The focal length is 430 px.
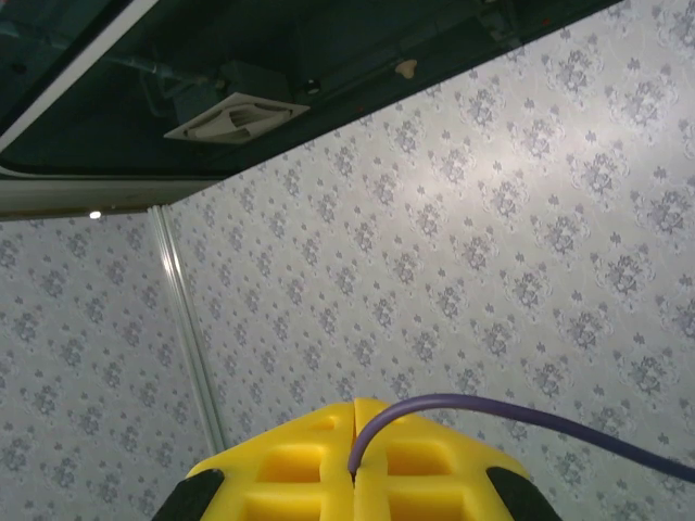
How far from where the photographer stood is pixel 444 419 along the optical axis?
679 millimetres

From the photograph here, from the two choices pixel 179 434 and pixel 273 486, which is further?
pixel 179 434

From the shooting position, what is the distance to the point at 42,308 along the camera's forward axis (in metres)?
0.742

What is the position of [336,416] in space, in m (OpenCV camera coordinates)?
(-0.003, 0.030, 0.082)

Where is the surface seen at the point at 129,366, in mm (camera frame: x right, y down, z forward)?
(-440, 212, 845)

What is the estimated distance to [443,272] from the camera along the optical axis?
2.116 feet

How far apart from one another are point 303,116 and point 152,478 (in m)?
3.581

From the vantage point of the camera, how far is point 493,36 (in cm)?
334.9

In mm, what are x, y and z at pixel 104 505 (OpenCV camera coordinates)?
(-440, 440, 756)

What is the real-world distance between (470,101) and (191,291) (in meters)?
0.705

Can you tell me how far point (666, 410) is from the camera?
520mm

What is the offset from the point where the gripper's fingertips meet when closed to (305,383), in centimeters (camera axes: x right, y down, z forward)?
(-8.5, 20.3, 72.9)

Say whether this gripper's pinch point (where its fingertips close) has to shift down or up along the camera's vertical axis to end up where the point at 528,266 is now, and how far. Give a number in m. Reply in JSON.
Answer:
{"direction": "up", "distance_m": 0.028}

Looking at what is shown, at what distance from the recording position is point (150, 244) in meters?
0.934

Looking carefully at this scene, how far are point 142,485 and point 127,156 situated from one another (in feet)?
12.689

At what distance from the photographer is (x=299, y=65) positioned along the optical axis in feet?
12.046

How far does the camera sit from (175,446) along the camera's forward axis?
2.905ft

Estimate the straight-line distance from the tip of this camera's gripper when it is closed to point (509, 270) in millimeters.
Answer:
549

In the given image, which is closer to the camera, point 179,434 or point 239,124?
point 179,434

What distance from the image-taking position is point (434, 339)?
26.30 inches

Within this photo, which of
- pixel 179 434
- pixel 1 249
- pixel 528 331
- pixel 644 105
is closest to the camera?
pixel 644 105

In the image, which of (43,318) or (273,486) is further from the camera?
(43,318)

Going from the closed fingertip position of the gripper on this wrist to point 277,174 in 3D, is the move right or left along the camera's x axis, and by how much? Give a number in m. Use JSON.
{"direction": "left", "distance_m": 0.132}

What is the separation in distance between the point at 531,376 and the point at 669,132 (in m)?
0.349

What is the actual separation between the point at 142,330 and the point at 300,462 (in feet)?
3.023

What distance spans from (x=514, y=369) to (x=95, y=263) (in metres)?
0.786

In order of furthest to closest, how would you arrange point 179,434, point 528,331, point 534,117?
point 179,434 → point 528,331 → point 534,117
